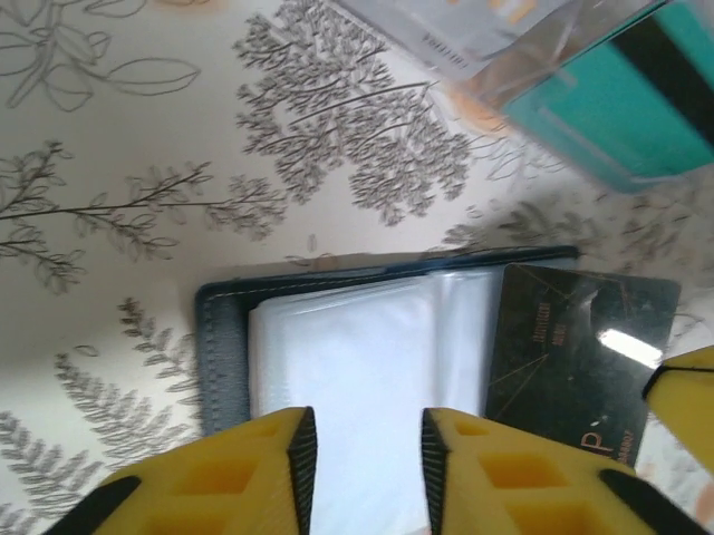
<question>the depth at the surface at 493,472?
[A] 135 mm [B] 69 mm [C] 264 mm</question>
<answer>B</answer>
<question>how far away is the surface at 52,352 from the camera in this shot
[A] 23 mm [B] 226 mm [C] 105 mm [D] 49 mm</question>
<answer>C</answer>
<question>How far does the surface at 282,383 lie from the point of view of this shot?
[A] 134 mm [B] 276 mm</question>
<answer>A</answer>
<question>closest to cam between the surface at 142,44 and the surface at 373,250?
[A] the surface at 142,44 [B] the surface at 373,250</question>
<answer>A</answer>
